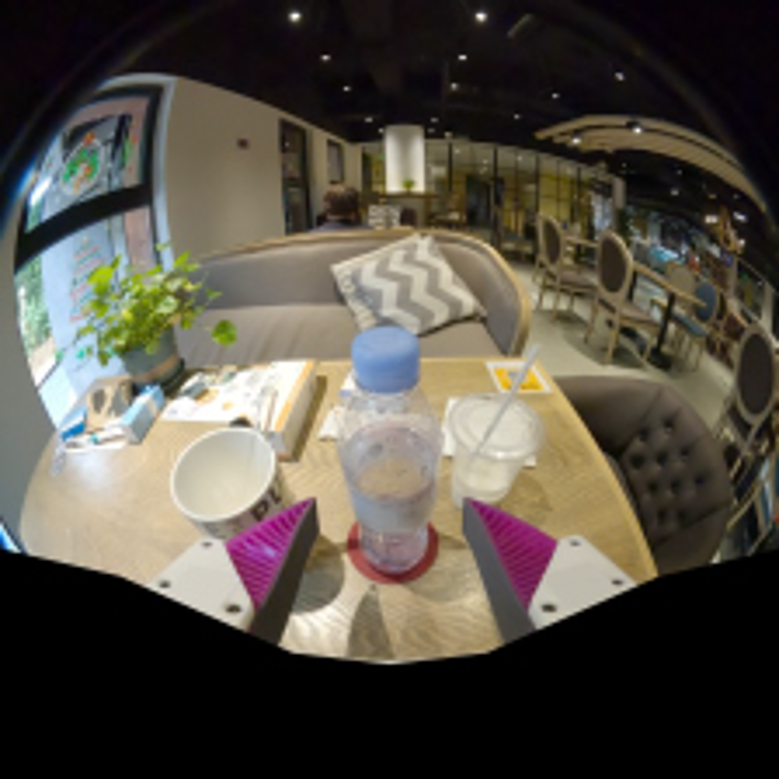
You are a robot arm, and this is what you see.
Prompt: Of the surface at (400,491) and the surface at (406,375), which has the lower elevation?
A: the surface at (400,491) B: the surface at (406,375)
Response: A

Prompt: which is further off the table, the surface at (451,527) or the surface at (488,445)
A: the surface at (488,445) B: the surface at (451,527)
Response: A

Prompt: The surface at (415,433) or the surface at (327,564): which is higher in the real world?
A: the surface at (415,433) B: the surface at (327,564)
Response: A

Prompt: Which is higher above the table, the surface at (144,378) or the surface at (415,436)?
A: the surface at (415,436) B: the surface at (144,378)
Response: A

